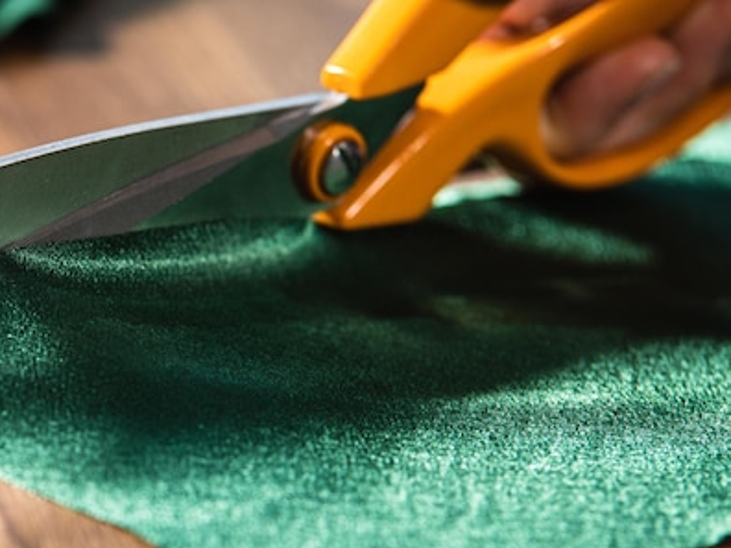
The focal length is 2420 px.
### Depth reading at the scissor pivot screw at 327,159? Roughly is fine.
Roughly 40 cm

### Estimate the camera's range to the metal blade at 43,192. Roughly is fine.
Roughly 37 cm

### Estimate how far the scissor pivot screw at 327,159 lies from the metal blade at 43,192 in the physical scene. Roughly is fine.
Roughly 5 cm

